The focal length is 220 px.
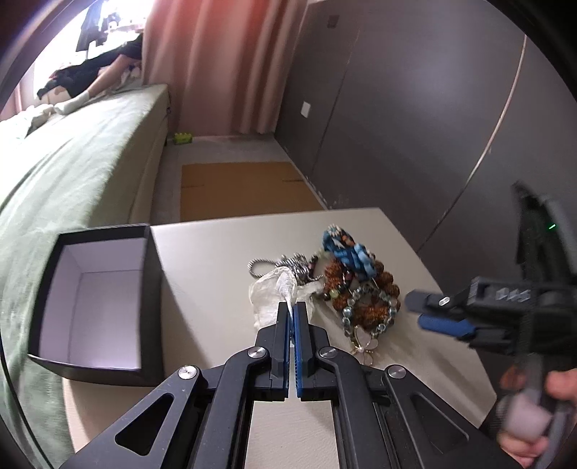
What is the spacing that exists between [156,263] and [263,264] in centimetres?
10.6

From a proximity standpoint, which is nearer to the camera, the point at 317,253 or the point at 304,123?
the point at 317,253

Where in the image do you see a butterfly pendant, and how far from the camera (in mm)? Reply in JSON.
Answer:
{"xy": [364, 344], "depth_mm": 176}

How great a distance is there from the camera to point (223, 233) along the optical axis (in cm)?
24.1

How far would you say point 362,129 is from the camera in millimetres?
772

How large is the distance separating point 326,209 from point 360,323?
0.941m

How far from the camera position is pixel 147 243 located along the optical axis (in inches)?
5.52

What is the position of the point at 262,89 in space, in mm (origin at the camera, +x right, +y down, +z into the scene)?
(-186, -1085, 1206)

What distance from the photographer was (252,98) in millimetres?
1211

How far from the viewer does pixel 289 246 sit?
25.1 centimetres

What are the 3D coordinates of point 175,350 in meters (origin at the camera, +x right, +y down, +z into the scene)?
(-0.092, 0.080, 0.147)

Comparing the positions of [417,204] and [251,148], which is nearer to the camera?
[417,204]

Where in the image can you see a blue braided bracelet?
(348,250)

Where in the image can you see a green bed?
[65,173]

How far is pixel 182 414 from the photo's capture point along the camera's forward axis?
0.045 meters

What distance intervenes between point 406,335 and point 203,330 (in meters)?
0.201

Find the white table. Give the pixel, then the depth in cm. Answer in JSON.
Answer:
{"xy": [224, 252], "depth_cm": 22.4}

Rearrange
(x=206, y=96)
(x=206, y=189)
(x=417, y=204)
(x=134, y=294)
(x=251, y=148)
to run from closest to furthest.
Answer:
(x=134, y=294) → (x=417, y=204) → (x=206, y=189) → (x=206, y=96) → (x=251, y=148)

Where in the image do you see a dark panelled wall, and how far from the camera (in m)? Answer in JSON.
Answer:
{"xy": [414, 119], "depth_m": 0.543}

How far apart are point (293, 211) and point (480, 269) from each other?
0.792 meters

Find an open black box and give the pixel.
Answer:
(97, 299)

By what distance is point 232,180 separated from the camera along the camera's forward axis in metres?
1.081

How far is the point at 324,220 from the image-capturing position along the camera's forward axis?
0.295m
